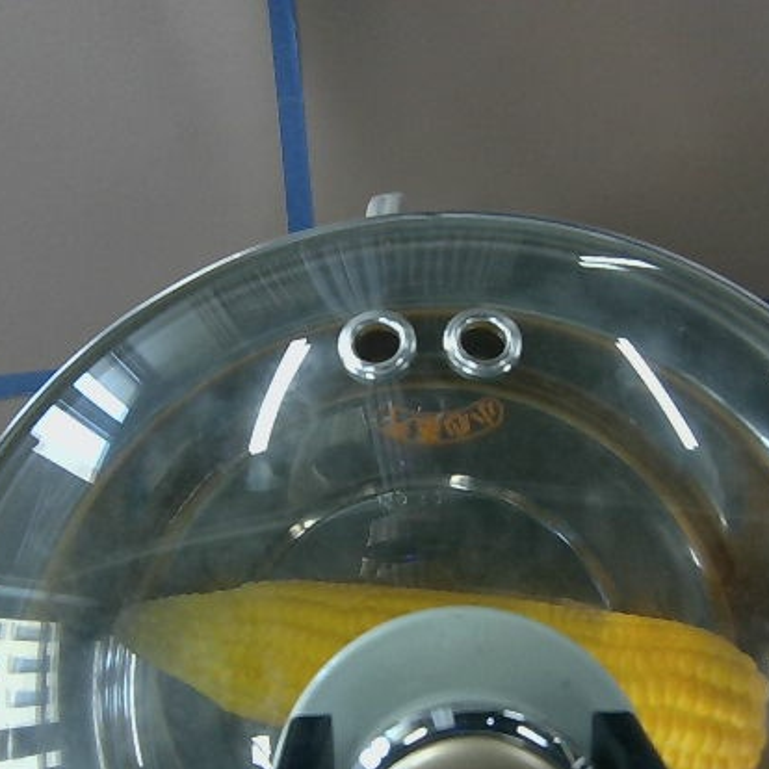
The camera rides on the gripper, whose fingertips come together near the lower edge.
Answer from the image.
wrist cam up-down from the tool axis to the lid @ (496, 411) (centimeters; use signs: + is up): 6.0
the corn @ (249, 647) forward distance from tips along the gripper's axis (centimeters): 7.5
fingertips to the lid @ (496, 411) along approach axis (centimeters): 8.8
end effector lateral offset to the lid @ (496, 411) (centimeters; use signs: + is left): -1.6
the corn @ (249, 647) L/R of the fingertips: left
